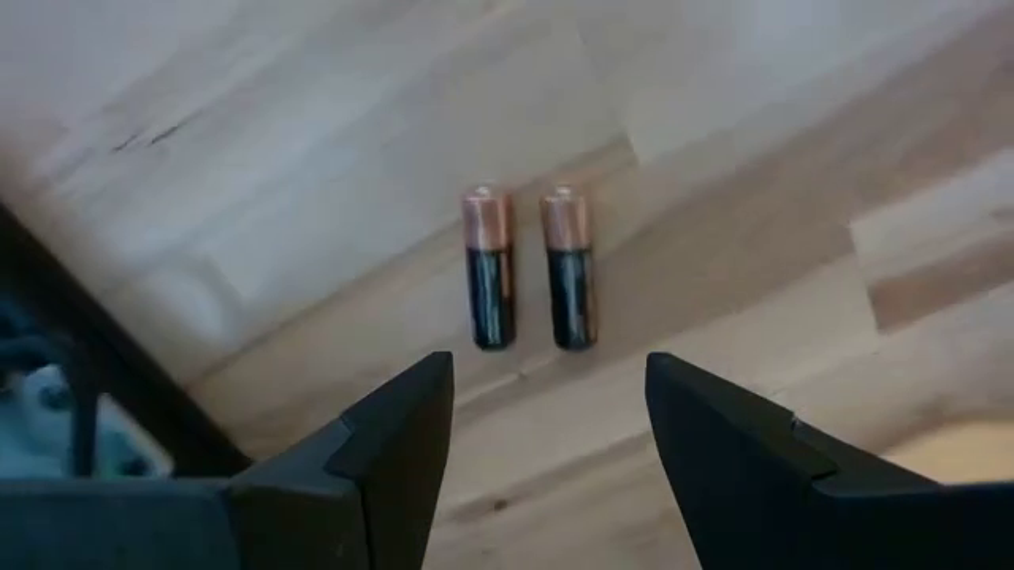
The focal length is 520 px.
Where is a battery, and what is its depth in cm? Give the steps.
Position in the image: (487, 211)
Endpoints: (485, 185), (498, 349)
Apparent size = √((498 − 485)² + (349 − 185)²) = 165 px
Physical size ≈ 5.0 cm
Depth = focal length × physical size ÷ apparent size = 520 × 5.0 ÷ 165 = 15.8 cm
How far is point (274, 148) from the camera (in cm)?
14.8
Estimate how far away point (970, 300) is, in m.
0.164
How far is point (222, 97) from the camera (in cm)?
14.3
